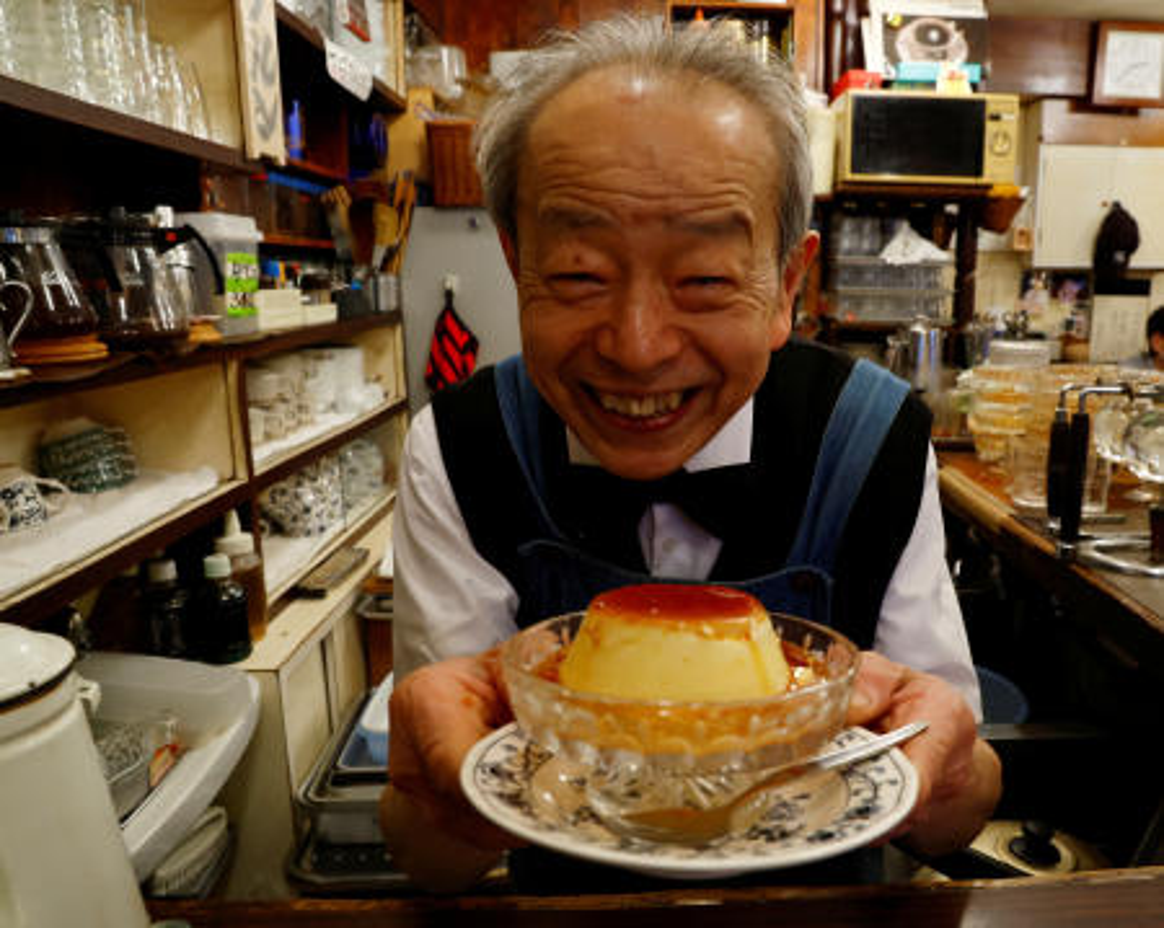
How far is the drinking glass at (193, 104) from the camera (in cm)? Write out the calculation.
Edges: (188, 61), (200, 138)
Physical size parallel to the image plane ≈ 20.2 cm
Size in the image = √((200 - 188)² + (138 - 61)²) = 78 px
Focal length ≈ 880 px
Distance = focal length × physical size / size in the image = 880 × 20.2 / 78 = 227.9 cm
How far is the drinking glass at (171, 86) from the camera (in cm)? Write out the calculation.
Edges: (165, 45), (171, 129)
Physical size parallel to the image plane ≈ 20.2 cm
Size in the image = √((171 - 165)² + (129 - 45)²) = 84 px
Distance = focal length × physical size / size in the image = 880 × 20.2 / 84 = 211.6 cm
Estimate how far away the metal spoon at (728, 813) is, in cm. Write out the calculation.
Edges: (608, 823), (926, 727)
Physical size parallel to the image plane ≈ 26.8 cm
Size in the image = √((926 - 608)² + (823 - 727)²) = 332 px
Distance = focal length × physical size / size in the image = 880 × 26.8 / 332 = 71.0 cm
